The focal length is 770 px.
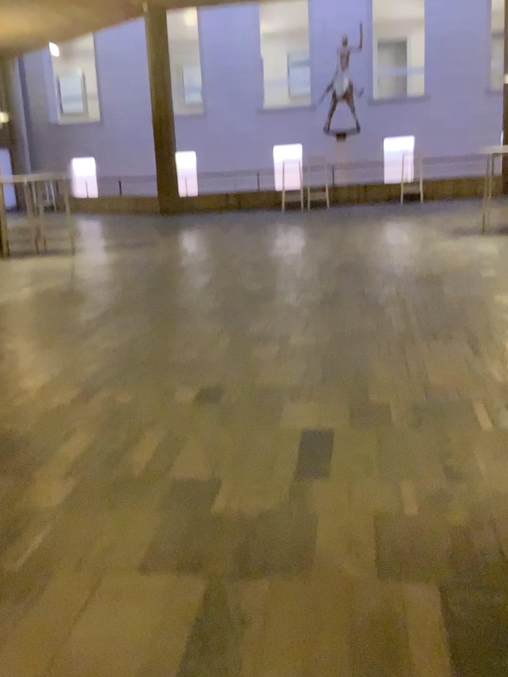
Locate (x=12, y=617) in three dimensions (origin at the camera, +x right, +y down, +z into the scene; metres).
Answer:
(-0.72, 0.84, 2.30)

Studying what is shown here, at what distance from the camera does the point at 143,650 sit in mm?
2117

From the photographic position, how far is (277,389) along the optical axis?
438 centimetres

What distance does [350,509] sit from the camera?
9.52 ft

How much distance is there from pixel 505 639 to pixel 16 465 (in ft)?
7.35

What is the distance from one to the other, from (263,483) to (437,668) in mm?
1266

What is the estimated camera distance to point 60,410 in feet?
13.7

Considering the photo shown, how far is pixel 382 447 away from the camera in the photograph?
11.4 ft

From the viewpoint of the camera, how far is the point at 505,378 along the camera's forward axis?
4343 mm

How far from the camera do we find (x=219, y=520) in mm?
2868

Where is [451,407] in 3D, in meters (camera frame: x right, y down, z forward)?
(1.00, 0.35, 3.94)

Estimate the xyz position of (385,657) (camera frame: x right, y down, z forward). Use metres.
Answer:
(0.35, 0.84, 2.05)

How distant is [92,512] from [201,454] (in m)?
0.66

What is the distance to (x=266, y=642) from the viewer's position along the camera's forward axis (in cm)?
213

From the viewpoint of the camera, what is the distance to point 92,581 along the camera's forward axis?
8.16ft
